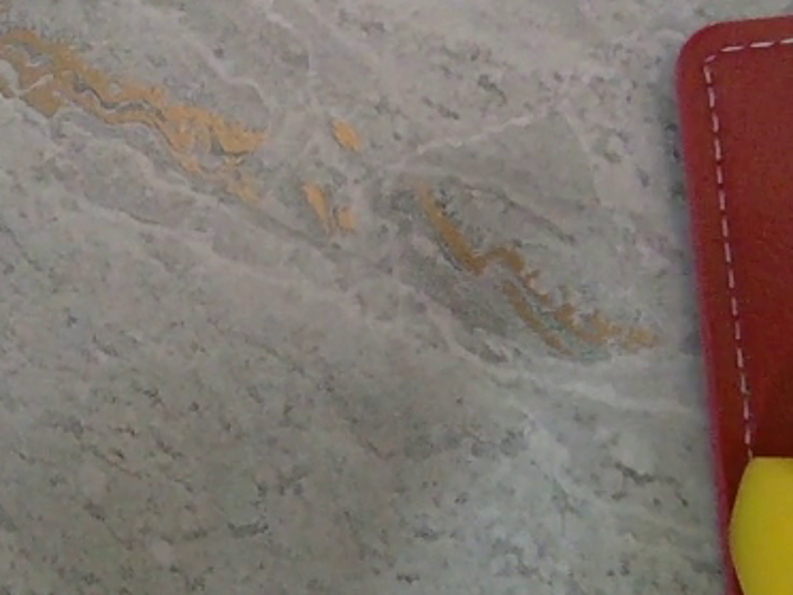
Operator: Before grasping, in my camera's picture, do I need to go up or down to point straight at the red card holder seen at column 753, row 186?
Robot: up
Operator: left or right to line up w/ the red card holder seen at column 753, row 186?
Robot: right
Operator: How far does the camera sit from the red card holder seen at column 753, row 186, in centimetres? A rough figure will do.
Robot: 10 centimetres
